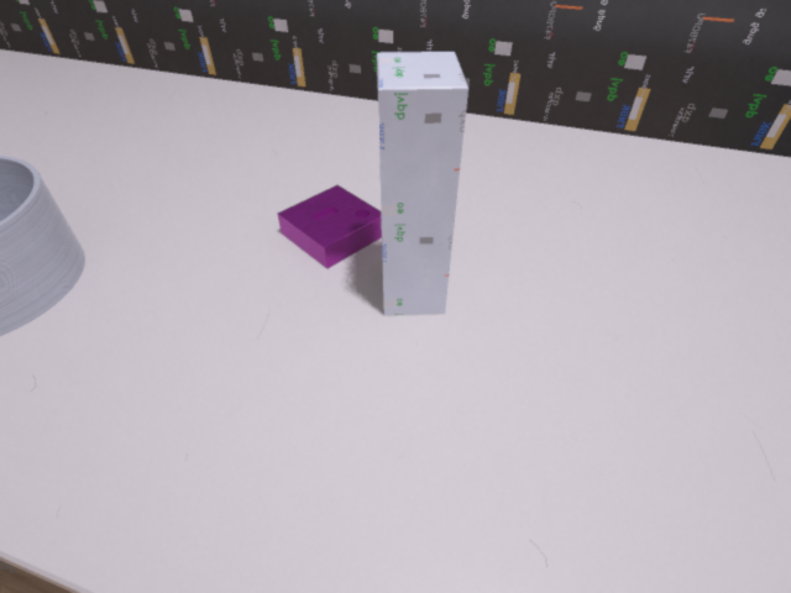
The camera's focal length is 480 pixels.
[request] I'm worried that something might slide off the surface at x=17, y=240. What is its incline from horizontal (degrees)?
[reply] 90 degrees
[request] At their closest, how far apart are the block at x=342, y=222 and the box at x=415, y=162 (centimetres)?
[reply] 3.1 centimetres
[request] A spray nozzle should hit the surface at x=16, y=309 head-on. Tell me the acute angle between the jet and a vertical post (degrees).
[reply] 90 degrees
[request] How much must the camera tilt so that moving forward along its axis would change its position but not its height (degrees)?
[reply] 44 degrees
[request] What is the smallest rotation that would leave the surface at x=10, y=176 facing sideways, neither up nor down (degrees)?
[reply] 0 degrees
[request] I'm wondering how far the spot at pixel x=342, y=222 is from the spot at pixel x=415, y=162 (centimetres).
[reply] 14.6 centimetres
